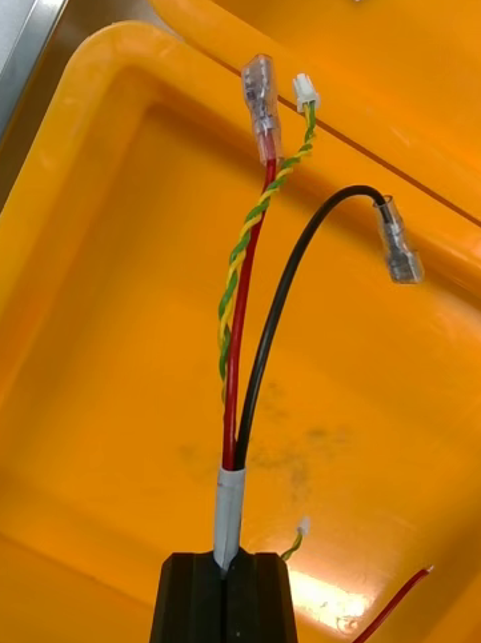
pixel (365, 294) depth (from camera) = 10.9 inches
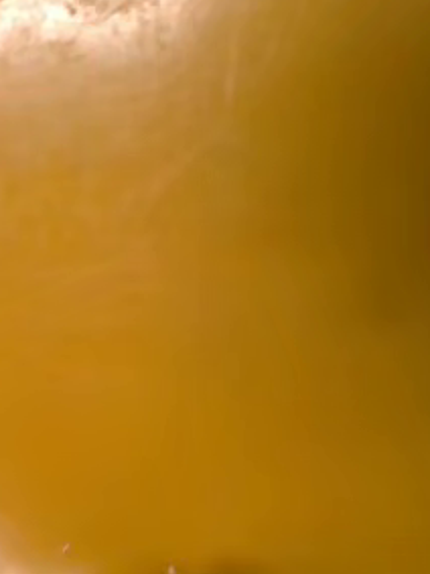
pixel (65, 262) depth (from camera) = 3.1 inches
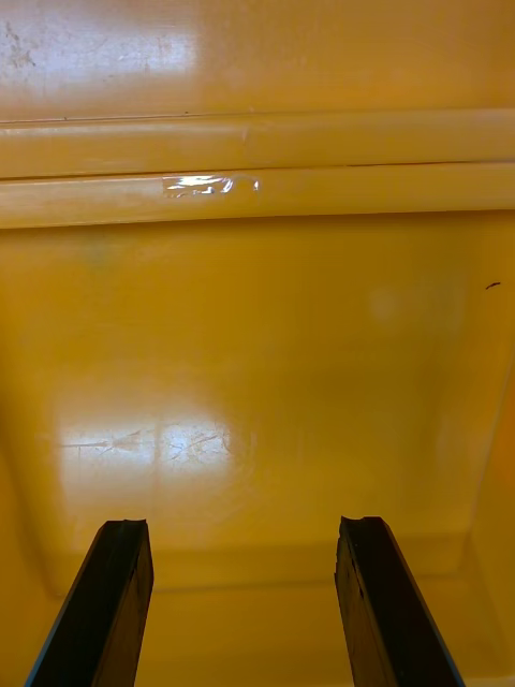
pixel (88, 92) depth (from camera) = 7.1 inches
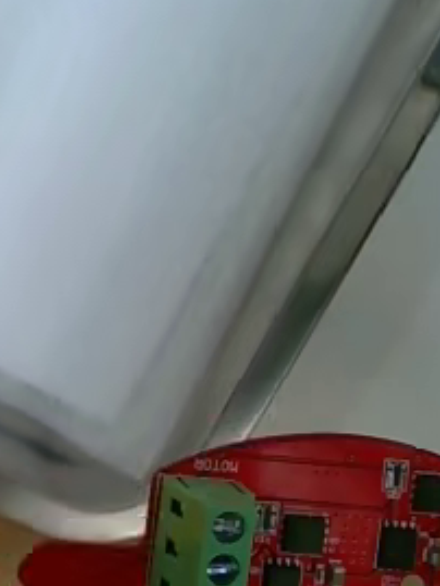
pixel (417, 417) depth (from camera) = 11.1 inches
